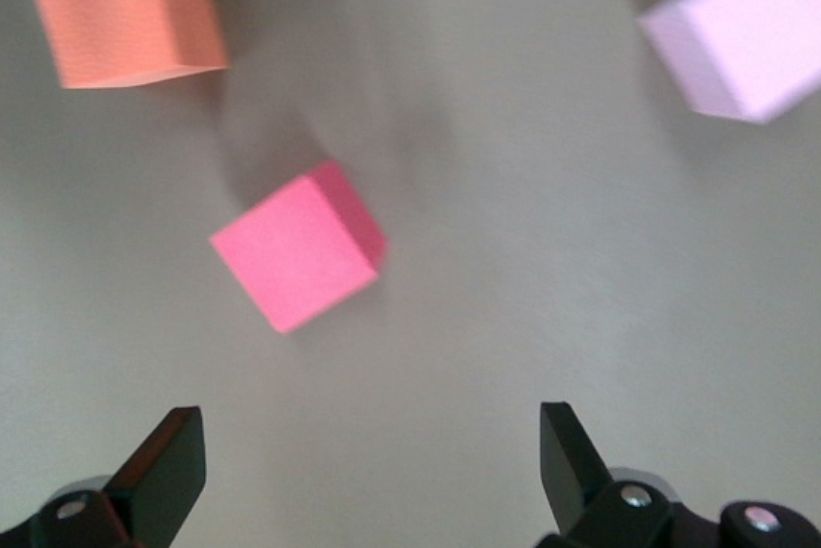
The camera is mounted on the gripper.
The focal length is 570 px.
If the image were flipped so that left becomes right, which side of the pink block near x=309, y=247 would the orange block near x=126, y=3 be on, left or right?
1. right 2. left

1.

If the wrist camera were aimed at the orange block near x=126, y=3, which way should it pan to aim at the pink block near x=309, y=247, right or left?
1. right 2. left

1.

Which is safer from a crop that removes the bottom part of the photo, the orange block near x=126, y=3 or the pink block near x=309, y=247?
1. the orange block 2. the pink block

1.

